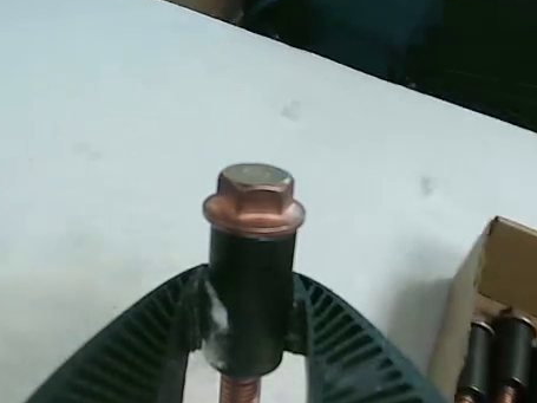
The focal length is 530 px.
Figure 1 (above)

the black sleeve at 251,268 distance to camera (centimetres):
11.4
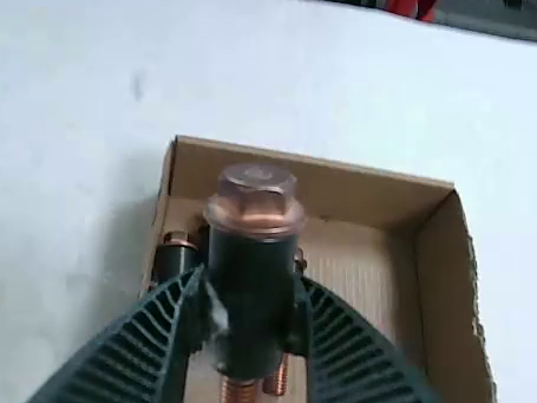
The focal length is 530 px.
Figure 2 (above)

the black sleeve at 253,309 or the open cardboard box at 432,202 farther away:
open cardboard box
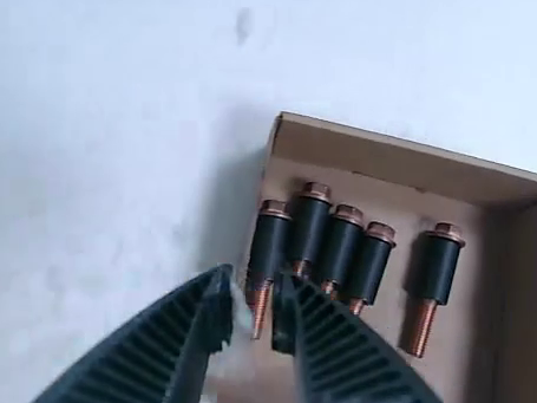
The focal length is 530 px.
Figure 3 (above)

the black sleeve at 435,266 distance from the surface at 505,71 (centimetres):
13.3
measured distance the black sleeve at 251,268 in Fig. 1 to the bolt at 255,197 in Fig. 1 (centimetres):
1.6
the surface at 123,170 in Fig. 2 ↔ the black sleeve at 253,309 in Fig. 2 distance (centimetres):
20.0
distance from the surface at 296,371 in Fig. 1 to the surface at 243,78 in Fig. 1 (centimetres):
25.1
